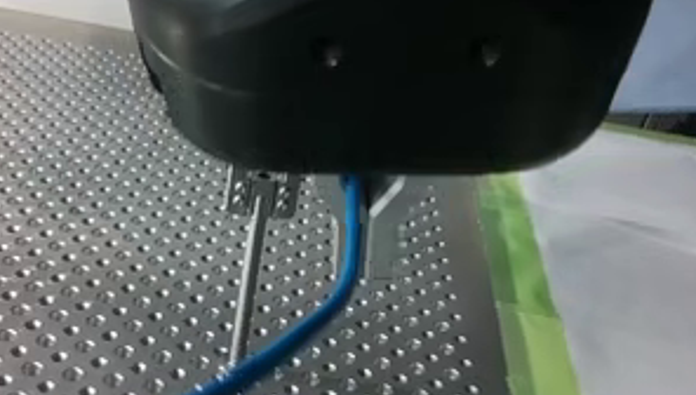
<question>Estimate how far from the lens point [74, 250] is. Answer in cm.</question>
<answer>43</answer>
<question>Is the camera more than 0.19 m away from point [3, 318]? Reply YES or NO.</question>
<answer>YES.</answer>
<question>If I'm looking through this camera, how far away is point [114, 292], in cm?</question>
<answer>41</answer>
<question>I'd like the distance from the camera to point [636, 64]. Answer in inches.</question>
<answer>34</answer>
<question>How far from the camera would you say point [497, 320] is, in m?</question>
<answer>0.45</answer>
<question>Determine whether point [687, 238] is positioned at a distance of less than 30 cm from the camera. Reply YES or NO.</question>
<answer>NO.</answer>
